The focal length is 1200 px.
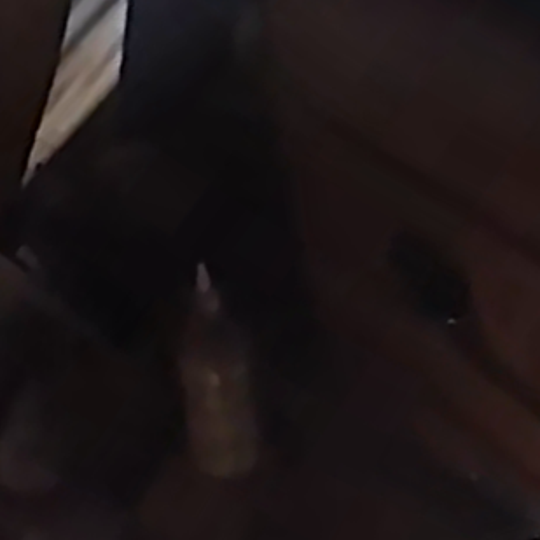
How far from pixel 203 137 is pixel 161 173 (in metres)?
0.091

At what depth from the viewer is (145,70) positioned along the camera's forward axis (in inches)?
59.76

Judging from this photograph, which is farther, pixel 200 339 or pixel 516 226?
pixel 200 339

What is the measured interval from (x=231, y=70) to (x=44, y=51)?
1.400 ft

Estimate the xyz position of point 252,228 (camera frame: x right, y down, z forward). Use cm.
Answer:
(-2.1, -5.1, 146.4)

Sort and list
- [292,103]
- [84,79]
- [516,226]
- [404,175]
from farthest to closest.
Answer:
1. [84,79]
2. [292,103]
3. [404,175]
4. [516,226]

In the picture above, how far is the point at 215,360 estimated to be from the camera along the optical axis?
134.0 centimetres

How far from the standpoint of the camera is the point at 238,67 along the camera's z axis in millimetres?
1365

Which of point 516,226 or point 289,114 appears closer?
point 516,226

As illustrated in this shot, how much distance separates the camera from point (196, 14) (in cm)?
139.4

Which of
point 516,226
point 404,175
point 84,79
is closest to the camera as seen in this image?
point 516,226

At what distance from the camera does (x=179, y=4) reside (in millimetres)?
1414

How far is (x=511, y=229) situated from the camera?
3.152ft

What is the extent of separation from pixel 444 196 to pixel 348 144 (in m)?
0.156

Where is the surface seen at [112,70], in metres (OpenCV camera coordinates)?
(-0.205, -0.261, 1.575)

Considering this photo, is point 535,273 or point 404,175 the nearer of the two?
point 535,273

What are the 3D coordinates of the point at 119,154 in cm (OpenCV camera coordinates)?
(-19.4, -15.0, 157.0)

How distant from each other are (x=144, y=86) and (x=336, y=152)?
1.355ft

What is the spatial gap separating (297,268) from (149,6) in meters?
0.368

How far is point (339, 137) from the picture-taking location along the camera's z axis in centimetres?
119.3

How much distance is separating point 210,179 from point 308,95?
9.97 inches

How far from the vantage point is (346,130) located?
1183mm

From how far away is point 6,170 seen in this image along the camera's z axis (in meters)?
1.858
